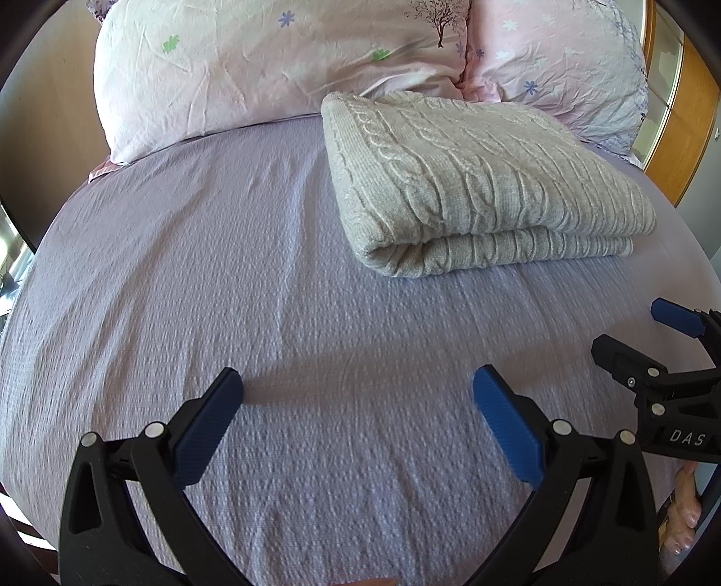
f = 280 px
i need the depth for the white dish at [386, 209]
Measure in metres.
There isn't a white dish in this view.

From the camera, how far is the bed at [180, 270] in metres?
Roughly 0.151 meters

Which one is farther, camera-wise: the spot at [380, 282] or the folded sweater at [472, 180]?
The spot at [380, 282]

